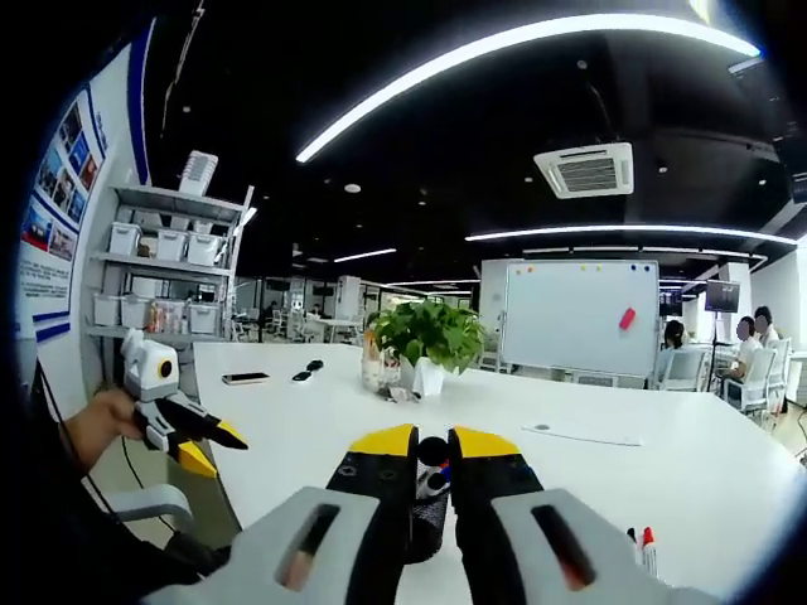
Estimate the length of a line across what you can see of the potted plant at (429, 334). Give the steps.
True size ≈ 25.0 cm
Endpoints: (407, 302), (454, 370)
Apparent size = √((454 − 407)² + (370 − 302)²) = 83 px
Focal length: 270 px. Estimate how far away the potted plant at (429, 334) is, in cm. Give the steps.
Depth = focal length × true size / apparent size = 270 × 25.0 / 83 = 81.3 cm
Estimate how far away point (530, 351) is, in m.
1.391
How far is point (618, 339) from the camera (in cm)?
107.2
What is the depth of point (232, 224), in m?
2.090
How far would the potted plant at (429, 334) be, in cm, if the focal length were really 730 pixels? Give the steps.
Depth = focal length × true size / apparent size = 730 × 25.0 / 83 = 219.9 cm
